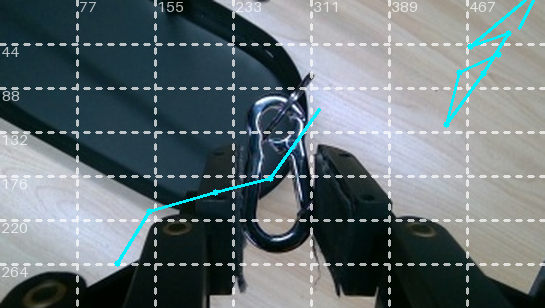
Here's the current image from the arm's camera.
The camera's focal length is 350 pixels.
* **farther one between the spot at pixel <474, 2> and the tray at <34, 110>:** the spot at pixel <474, 2>
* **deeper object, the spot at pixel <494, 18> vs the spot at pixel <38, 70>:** the spot at pixel <494, 18>
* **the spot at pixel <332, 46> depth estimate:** 306 millimeters
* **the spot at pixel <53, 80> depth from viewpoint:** 269 millimeters
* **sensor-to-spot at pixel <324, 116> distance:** 299 millimeters
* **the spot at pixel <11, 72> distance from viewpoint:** 266 millimeters
